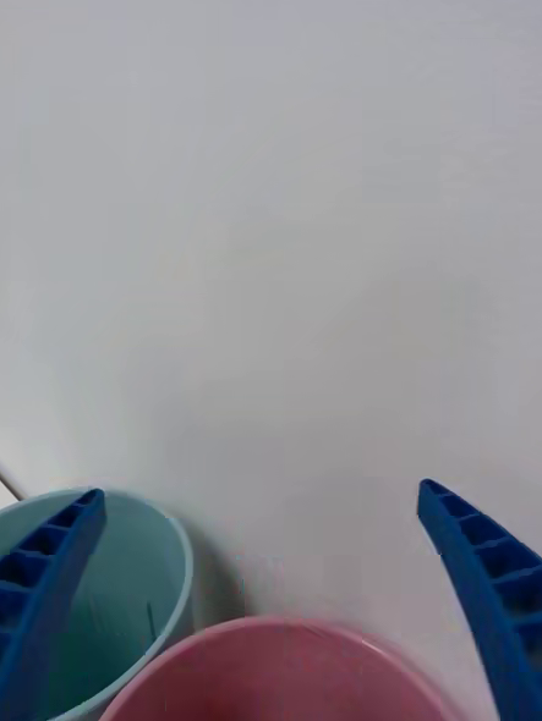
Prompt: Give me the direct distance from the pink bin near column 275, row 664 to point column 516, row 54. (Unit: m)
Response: 0.275

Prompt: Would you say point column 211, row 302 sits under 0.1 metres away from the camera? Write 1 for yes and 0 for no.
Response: 0

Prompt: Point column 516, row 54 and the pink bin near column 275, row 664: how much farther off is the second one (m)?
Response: 0.114

